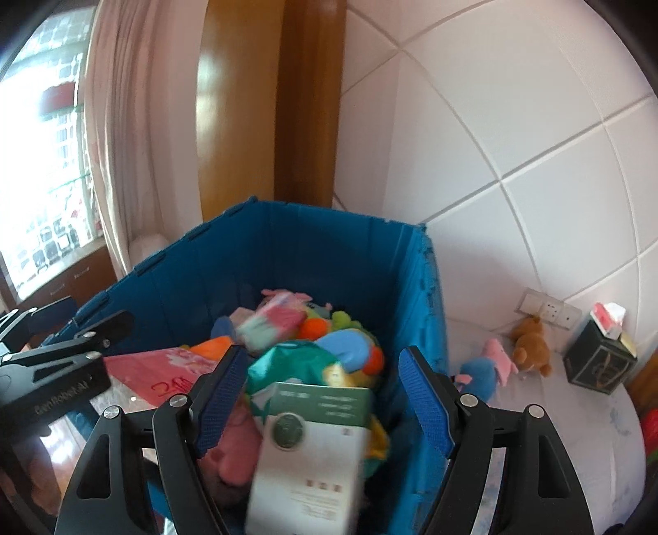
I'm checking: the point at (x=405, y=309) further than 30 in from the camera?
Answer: no
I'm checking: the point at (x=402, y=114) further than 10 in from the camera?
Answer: yes
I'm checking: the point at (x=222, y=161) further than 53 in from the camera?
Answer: no
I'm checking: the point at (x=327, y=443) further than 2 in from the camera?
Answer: yes
